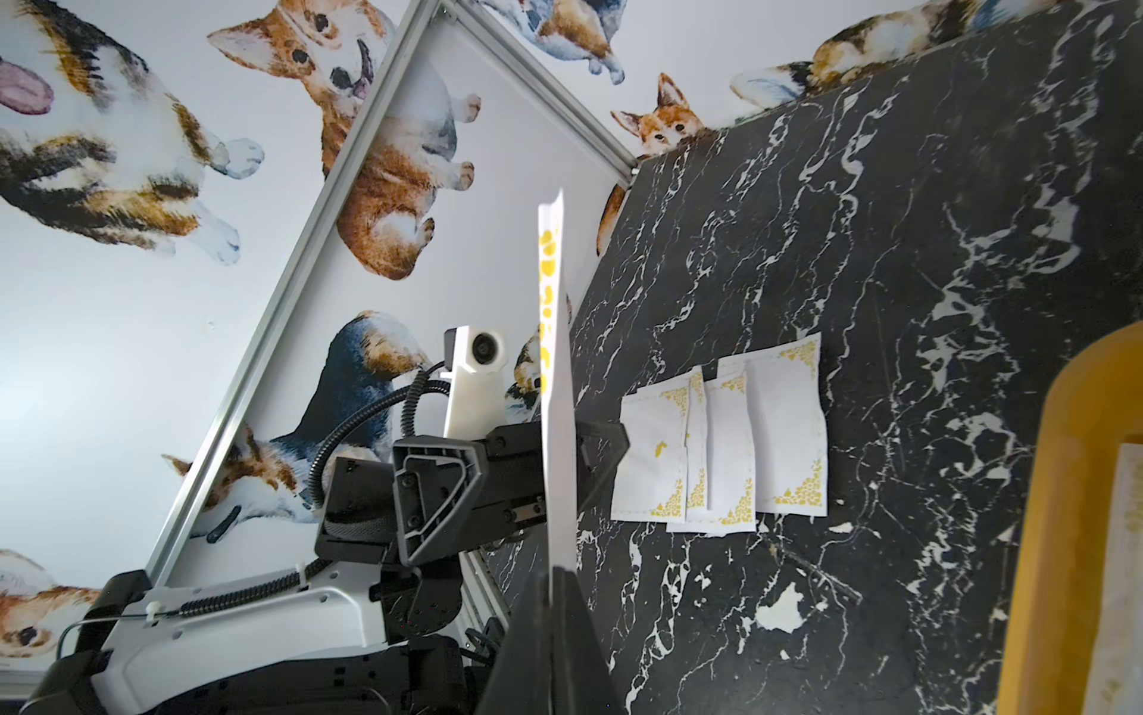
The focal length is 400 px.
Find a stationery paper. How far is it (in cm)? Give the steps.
Pixel: (783, 400)
Edges: (769, 348), (779, 513)
Size in the image = √((779 - 769)² + (513 - 348)²) = 165 px
Actual size ≈ 14.1 cm
Distance = focal length × actual size / size in the image = 400 × 14.1 / 165 = 34.2 cm
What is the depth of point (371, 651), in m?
0.358
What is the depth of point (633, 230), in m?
0.671
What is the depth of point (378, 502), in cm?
27.8
